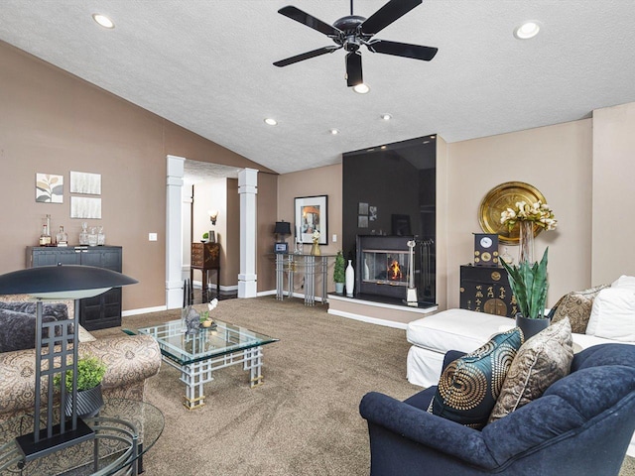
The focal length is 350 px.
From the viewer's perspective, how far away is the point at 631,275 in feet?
11.8

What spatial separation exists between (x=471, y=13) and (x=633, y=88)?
196 cm

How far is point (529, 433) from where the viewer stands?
931 millimetres

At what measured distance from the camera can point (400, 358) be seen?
11.5 feet

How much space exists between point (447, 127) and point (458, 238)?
1.52 metres

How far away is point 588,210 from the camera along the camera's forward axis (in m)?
3.96

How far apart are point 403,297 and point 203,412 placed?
136 inches

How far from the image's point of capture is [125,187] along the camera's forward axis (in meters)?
5.41

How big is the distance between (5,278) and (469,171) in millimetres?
4999

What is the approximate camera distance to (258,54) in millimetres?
3650

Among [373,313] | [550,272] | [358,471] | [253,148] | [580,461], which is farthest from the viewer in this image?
[253,148]

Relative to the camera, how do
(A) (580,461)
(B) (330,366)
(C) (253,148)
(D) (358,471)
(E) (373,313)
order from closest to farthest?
(A) (580,461)
(D) (358,471)
(B) (330,366)
(E) (373,313)
(C) (253,148)

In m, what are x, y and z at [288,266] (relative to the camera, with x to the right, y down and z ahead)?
(-0.59, 0.57, 7.07)

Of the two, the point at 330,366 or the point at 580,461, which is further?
the point at 330,366

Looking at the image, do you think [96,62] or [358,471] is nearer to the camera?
[358,471]

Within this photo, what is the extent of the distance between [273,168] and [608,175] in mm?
5359

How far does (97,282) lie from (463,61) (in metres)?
3.49

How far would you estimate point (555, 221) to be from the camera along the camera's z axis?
4000 mm

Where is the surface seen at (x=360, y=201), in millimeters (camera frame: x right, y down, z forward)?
(691, -580, 5664)

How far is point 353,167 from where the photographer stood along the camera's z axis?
5.77 meters

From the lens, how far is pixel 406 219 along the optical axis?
199 inches

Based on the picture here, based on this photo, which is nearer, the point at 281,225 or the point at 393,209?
the point at 393,209

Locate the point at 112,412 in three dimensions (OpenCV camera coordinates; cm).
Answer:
(-85, 72, 146)
